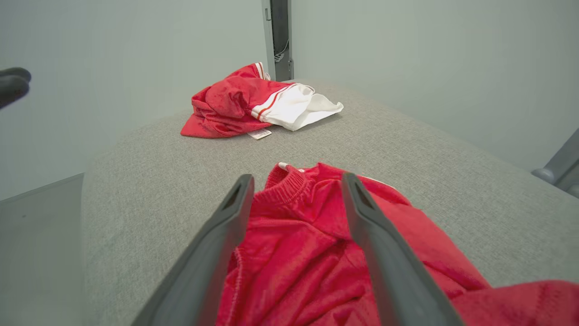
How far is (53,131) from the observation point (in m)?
0.619

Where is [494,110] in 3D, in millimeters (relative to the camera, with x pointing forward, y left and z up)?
(489, -460, 115)

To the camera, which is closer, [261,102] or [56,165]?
[261,102]

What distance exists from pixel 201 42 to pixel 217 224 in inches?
30.19

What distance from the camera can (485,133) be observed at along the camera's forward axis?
521mm

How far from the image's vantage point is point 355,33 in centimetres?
71.1

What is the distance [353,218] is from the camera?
8.7 cm

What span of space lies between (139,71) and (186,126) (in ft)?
1.505

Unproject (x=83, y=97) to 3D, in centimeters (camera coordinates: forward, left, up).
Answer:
(61.4, 58.5, 18.4)

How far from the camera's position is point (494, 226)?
0.663 ft

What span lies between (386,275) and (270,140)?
270 millimetres

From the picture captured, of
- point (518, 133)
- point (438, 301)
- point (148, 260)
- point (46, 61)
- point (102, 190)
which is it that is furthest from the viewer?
point (46, 61)

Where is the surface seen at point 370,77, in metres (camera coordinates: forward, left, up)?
(0.729, -0.264, 0.275)

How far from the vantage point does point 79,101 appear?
0.615 meters

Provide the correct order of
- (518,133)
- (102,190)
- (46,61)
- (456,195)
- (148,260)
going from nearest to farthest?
(148,260) < (456,195) < (102,190) < (518,133) < (46,61)

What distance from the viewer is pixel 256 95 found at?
0.341 meters

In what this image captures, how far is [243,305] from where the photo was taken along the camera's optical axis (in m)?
0.146

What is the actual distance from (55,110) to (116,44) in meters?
0.254

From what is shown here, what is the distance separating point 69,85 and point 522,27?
3.479 feet

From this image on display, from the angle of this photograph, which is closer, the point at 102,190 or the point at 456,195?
the point at 456,195

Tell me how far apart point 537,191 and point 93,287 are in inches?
18.46

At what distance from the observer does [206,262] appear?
0.215ft

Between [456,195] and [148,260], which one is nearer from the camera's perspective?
[148,260]
